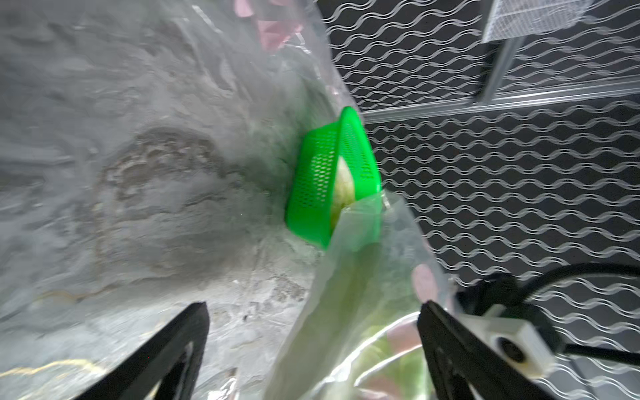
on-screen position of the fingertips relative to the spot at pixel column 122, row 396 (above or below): above
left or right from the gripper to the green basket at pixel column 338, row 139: right
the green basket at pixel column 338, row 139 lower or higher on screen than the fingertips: higher
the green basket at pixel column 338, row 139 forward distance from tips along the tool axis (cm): 29.4
